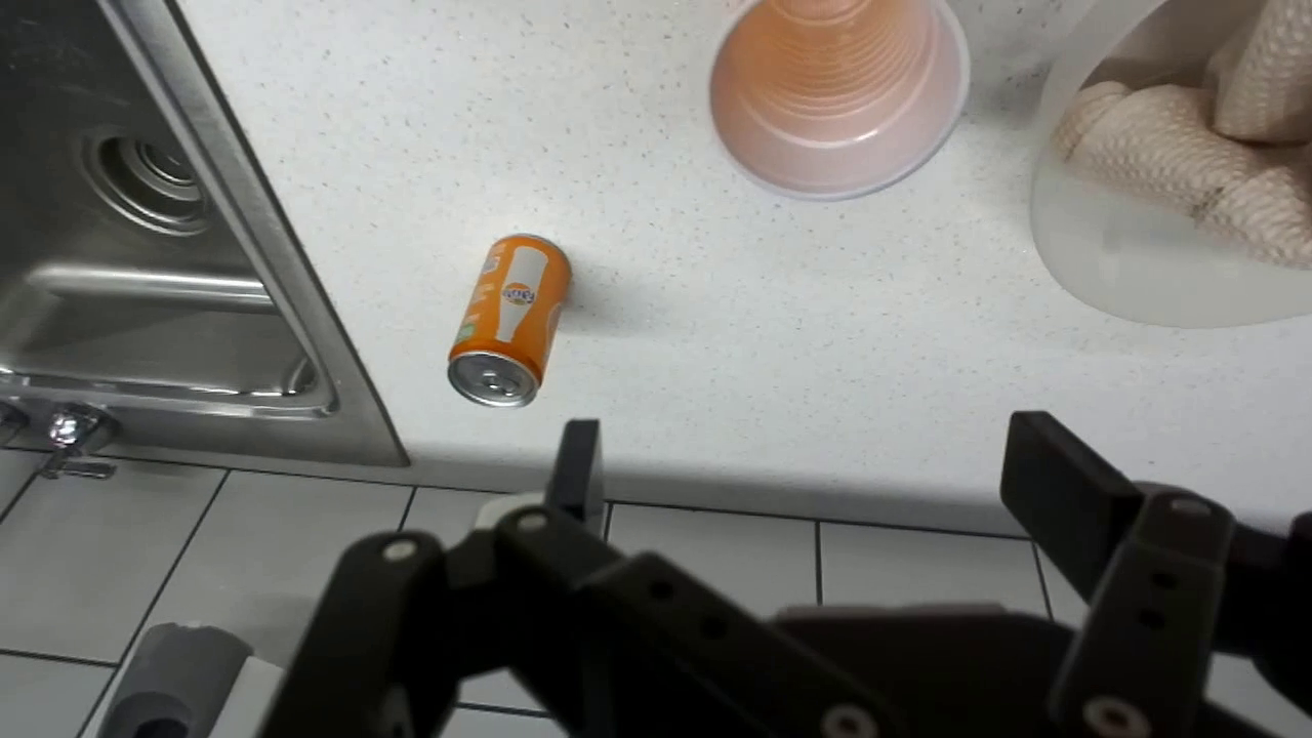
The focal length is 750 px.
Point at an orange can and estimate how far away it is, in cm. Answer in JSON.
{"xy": [513, 316], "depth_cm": 45.7}
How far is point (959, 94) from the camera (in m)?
0.264
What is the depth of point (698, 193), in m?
0.449
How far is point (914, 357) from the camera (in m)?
0.531
